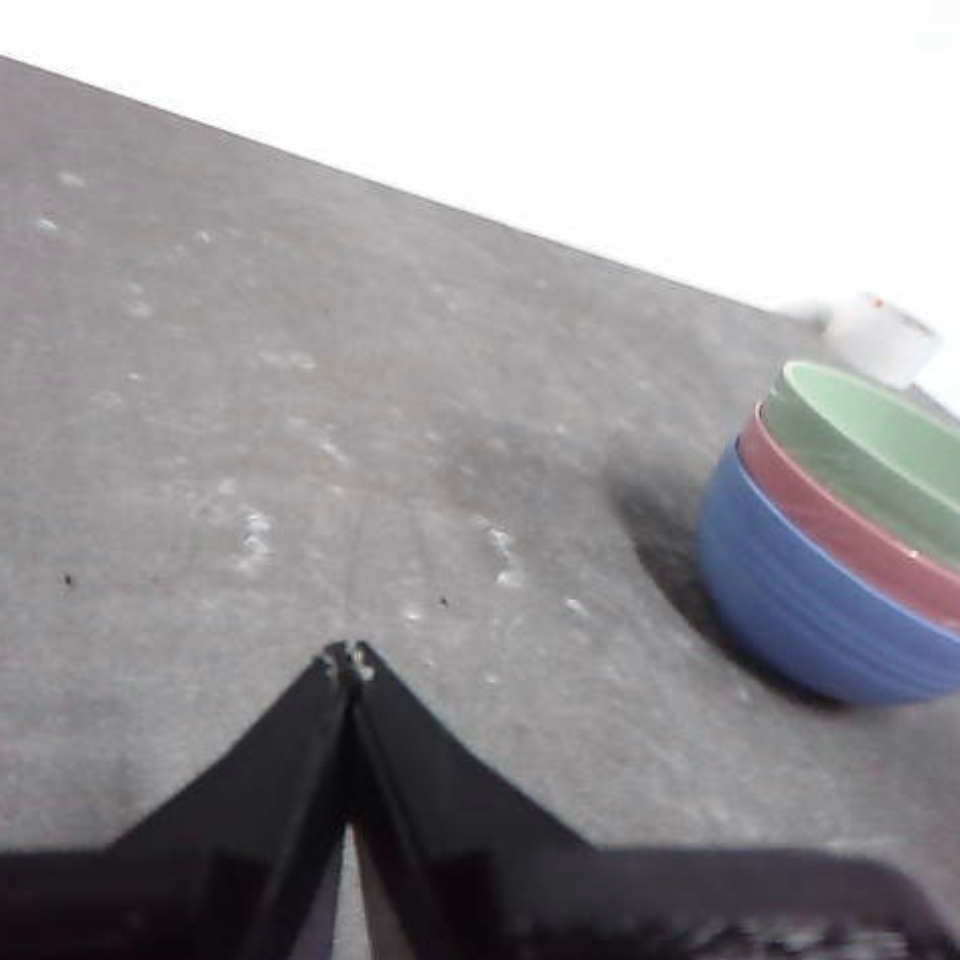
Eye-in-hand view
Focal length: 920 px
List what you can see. Stacked bowls, grey surface, white object, black gripper fingers
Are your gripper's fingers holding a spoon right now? No, there is no spoon in my gripper.
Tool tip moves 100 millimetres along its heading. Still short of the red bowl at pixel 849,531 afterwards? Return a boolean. True
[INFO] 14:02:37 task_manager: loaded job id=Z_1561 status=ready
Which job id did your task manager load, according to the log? The loaded job id is Z_1561.
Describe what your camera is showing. My black gripper fingers point over a grey, marked surface, with a stack of coloured bowls on the right and a white object behind it.
